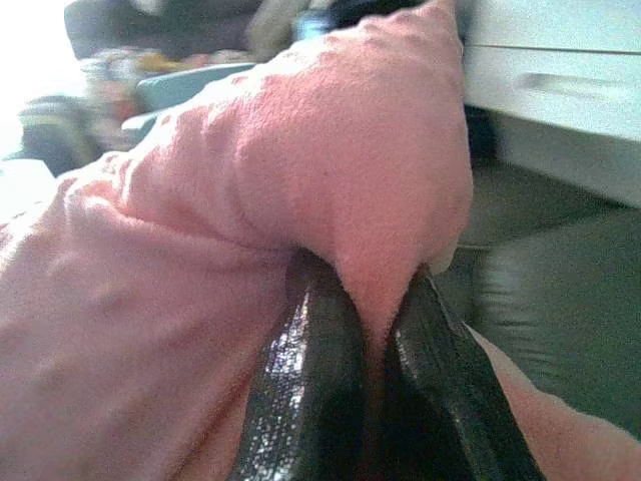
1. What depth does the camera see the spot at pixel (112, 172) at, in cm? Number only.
13.4
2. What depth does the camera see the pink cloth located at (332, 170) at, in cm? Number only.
7.6
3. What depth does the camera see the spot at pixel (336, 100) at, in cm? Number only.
8.2
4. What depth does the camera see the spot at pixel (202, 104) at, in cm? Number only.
10.8
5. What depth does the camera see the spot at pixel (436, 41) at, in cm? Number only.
14.2
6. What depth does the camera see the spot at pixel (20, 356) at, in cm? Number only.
9.5
